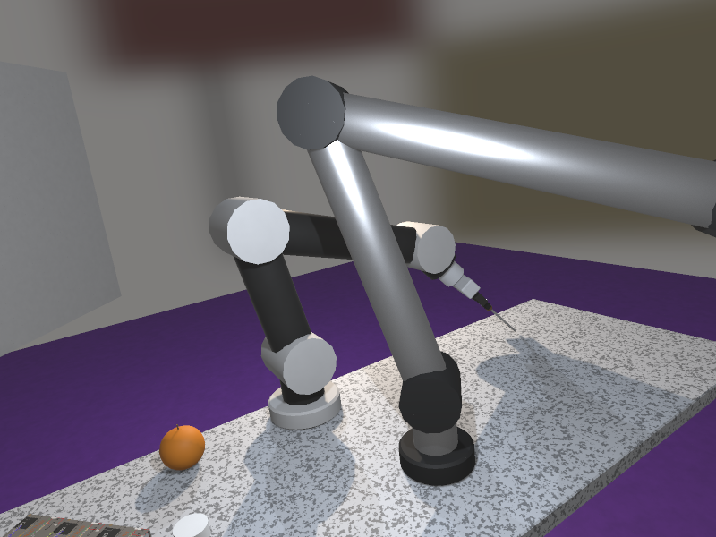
The range from the camera to the point at (x=227, y=208) is 78.9 cm.
From the look of it, the point at (x=337, y=249) is 90.6 cm from the camera.
Relative to the camera, the point at (x=583, y=334) sits at a depth of 112.8 cm.
The distance from the camera to the point at (x=176, y=448) is 77.4 cm.
The point at (x=553, y=189) sits 53.8 cm from the camera.
